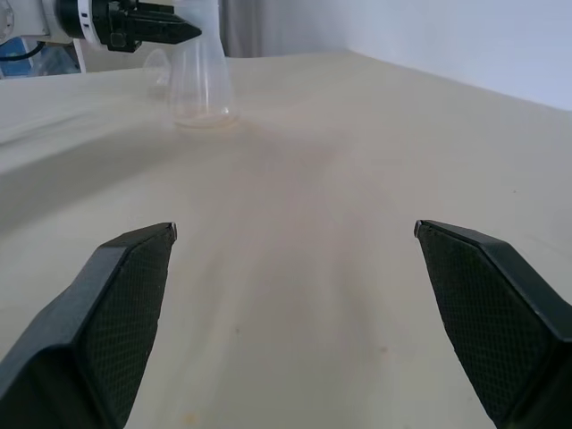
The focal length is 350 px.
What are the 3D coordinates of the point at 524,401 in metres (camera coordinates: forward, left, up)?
(0.062, -0.043, -0.033)

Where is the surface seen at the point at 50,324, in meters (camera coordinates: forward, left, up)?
(0.057, 0.038, -0.018)

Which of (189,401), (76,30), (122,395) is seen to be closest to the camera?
(122,395)

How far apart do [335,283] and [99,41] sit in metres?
0.32

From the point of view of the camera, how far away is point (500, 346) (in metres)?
0.07

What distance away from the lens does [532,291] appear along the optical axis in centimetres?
6.2

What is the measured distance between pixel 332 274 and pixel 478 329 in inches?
5.22

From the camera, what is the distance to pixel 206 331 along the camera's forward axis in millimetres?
171

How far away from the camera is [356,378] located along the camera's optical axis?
0.15m

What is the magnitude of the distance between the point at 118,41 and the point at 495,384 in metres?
0.39

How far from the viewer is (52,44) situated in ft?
1.13

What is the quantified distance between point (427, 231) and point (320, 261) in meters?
0.12

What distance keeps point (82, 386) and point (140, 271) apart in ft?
0.08

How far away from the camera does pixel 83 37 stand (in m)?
0.34

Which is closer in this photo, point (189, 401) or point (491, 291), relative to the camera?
point (491, 291)

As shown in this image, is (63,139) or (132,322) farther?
(63,139)

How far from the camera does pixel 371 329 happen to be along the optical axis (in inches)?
6.81

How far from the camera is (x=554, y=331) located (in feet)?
0.18

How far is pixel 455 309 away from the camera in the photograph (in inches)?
3.23

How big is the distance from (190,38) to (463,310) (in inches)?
14.03

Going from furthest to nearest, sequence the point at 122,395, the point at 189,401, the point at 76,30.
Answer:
the point at 76,30
the point at 189,401
the point at 122,395

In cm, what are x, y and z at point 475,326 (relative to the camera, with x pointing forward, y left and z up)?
(7.4, -4.1, -2.4)

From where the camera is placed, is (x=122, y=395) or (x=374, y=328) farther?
(x=374, y=328)
